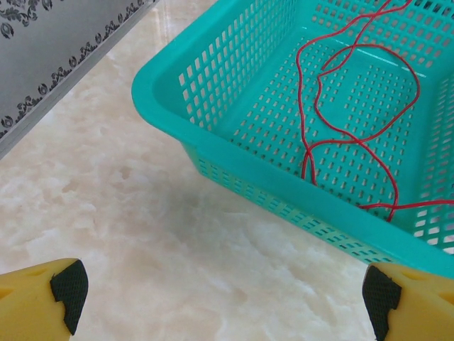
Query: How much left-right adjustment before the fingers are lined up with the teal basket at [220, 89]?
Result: About 4 mm left.
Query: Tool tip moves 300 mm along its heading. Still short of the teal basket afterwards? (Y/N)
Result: N
